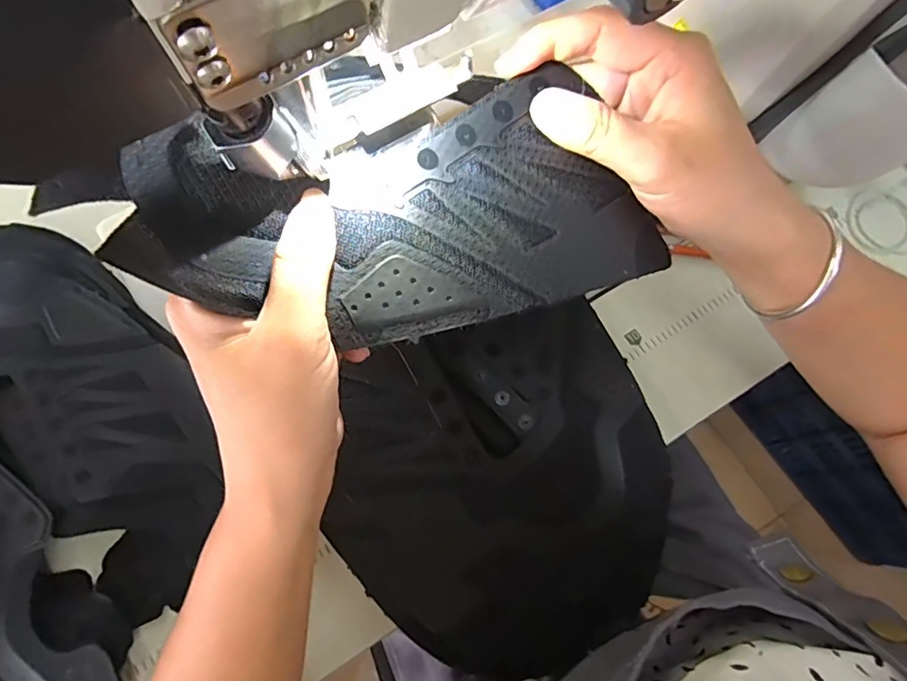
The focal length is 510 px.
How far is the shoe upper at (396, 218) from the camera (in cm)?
19.9
